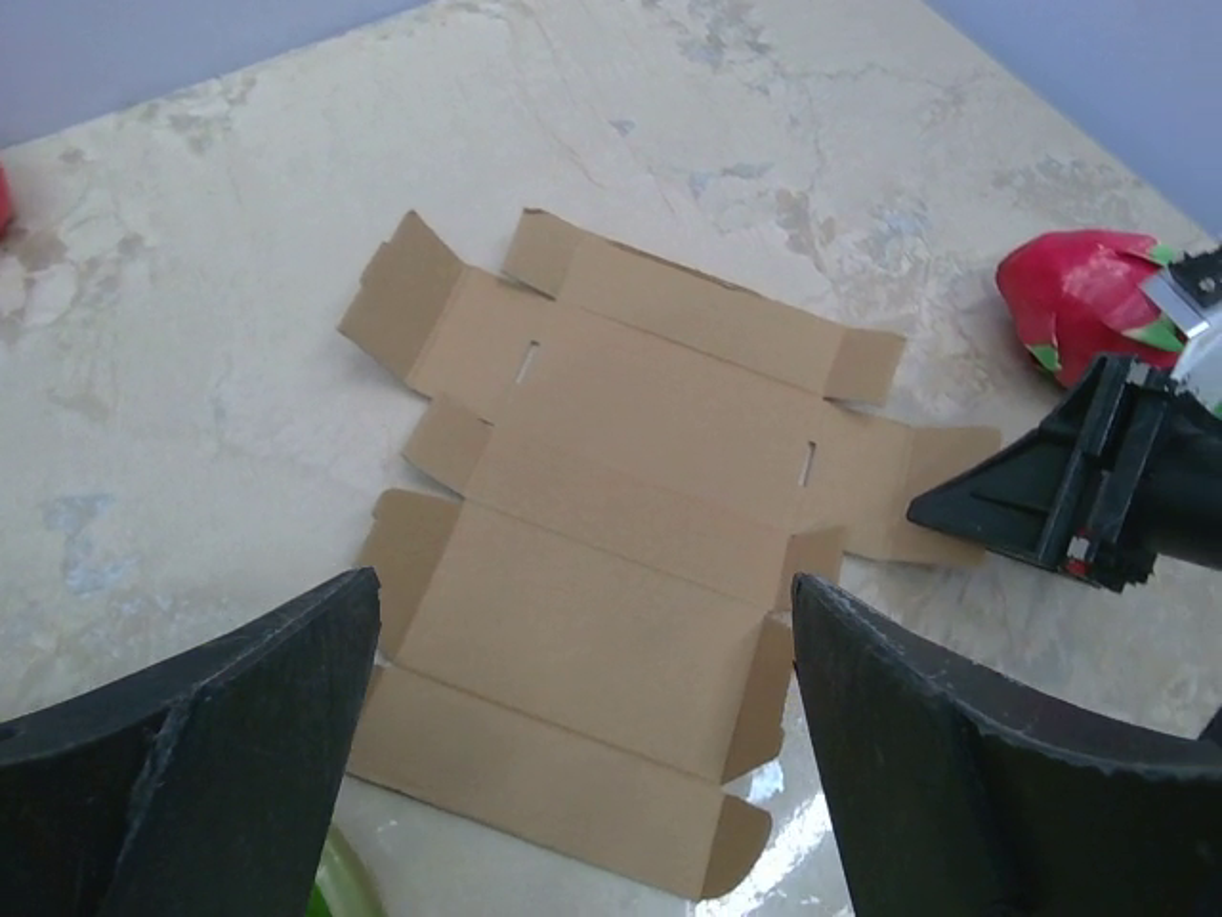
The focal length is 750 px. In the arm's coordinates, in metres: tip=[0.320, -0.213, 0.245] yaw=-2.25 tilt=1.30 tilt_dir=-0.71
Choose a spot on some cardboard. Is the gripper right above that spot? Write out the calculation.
Cardboard: at (646, 449)
Going straight down, the gripper lands at: (544, 728)
Offset right in the picture ≈ 0.051 m
Offset up in the picture ≈ 0.152 m
Picture right, in the arm's axes = (cos(yaw), sin(yaw)) = (cos(-2.25), sin(-2.25)) = (-0.628, -0.778)
Picture up, in the arm's axes = (-sin(yaw), cos(yaw)) = (0.778, -0.628)
Move = offset right × picture right + offset up × picture up = 0.051 × (-0.628, -0.778) + 0.152 × (0.778, -0.628) = (0.086, -0.135) m
New position = tip + move = (0.320, -0.213) + (0.086, -0.135) = (0.406, -0.348) m
Length of the move = √(0.086² + (-0.135)²) = 0.160 m
Lined up (within 0.02 m)? 0.160 ≥ 0.02, so no
